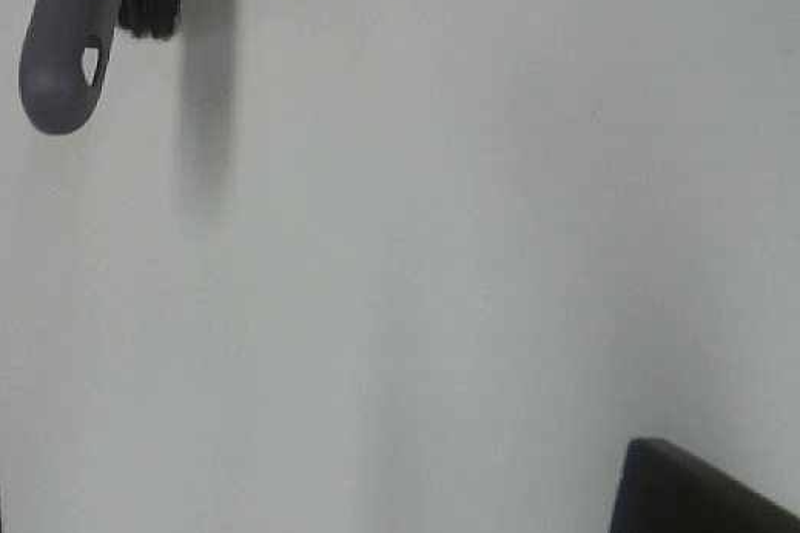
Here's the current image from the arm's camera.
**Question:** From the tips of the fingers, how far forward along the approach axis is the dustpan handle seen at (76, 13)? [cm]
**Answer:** Counting only the direction the gripper points, the dustpan handle seen at (76, 13) is ahead of the jaw tips by 21.4 cm.

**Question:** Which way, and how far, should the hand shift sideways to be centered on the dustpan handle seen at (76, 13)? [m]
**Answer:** Measured left/right from the fingertips, the dustpan handle seen at (76, 13) sits 0.083 m to the left.

